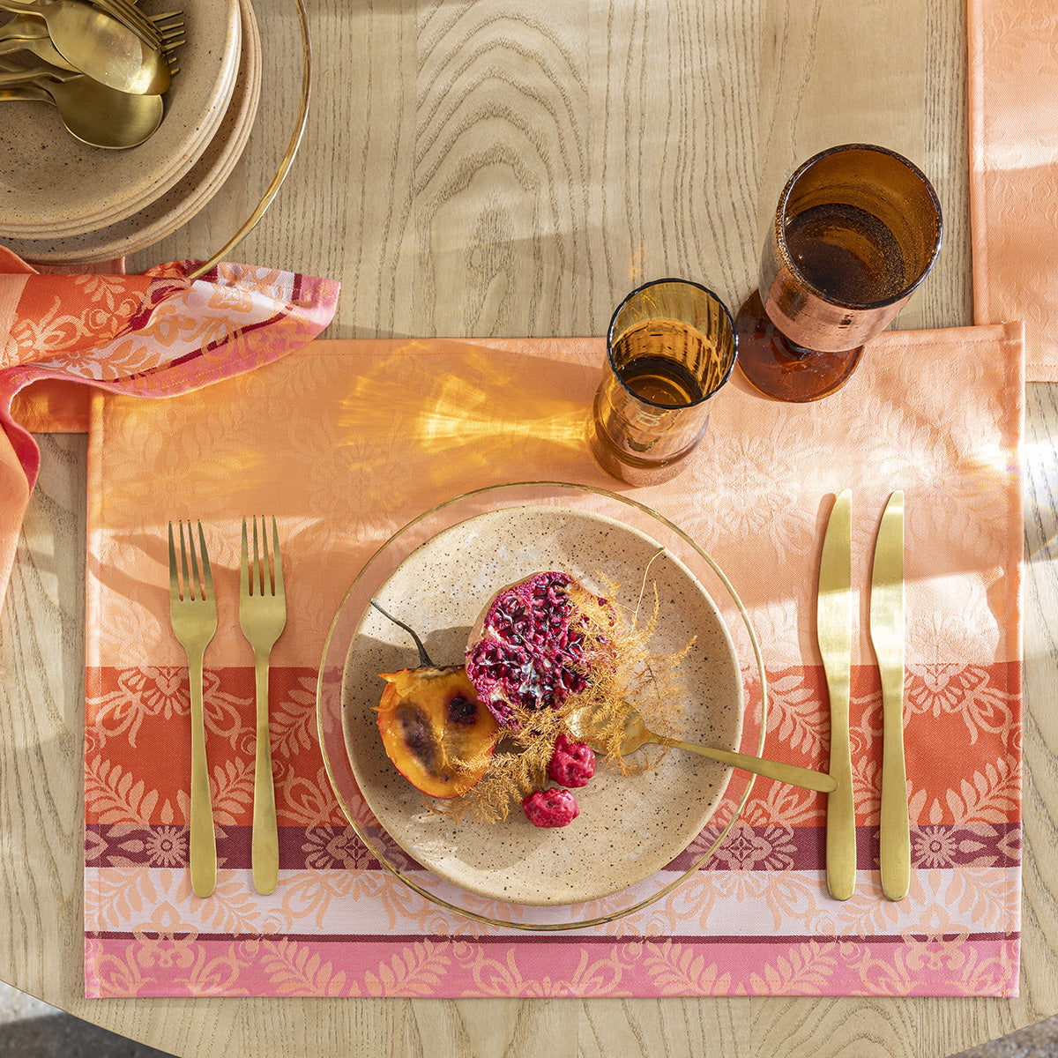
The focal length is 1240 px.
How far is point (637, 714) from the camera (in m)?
0.670
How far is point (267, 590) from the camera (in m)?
0.714
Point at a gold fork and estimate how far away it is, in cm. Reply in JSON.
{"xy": [195, 644], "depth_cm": 70.8}
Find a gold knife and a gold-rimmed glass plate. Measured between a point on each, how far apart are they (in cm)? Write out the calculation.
Gold knife: at (838, 689), depth ~ 70.7 cm
Gold-rimmed glass plate: at (615, 797), depth ~ 67.7 cm
Gap in the image plane ~ 14.0 cm
Depth gap = 70.7 - 67.7 = 3.0 cm
Total distance = sqrt(gap in the image plane**2 + depth gap**2) = sqrt(14.0**2 + 3.0**2) = 14.3 cm
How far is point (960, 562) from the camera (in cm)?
72.2
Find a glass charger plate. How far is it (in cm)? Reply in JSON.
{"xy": [444, 638], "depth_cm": 68.5}
